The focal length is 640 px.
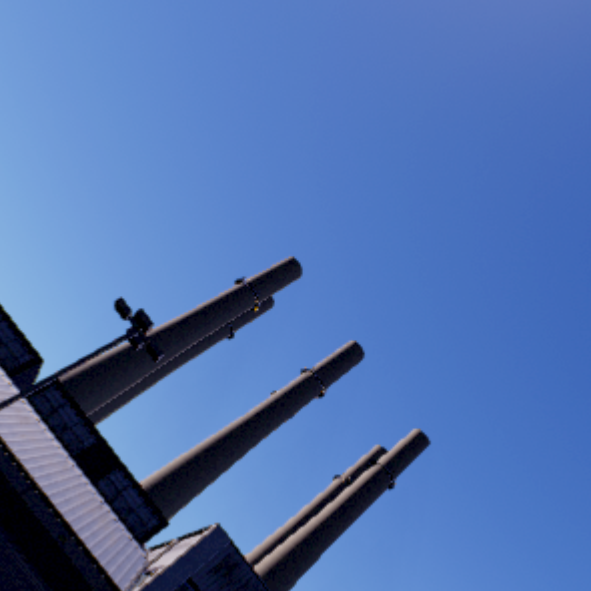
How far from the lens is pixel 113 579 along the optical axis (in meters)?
28.2

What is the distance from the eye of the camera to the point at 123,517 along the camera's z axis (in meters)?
37.9

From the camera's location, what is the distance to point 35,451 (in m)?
31.5

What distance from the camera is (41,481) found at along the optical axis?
29.3m

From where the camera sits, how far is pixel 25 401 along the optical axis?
1413 inches

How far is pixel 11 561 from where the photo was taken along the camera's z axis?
32.7m

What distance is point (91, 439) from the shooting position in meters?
39.1

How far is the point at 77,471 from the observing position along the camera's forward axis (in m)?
34.9

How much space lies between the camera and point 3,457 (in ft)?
113
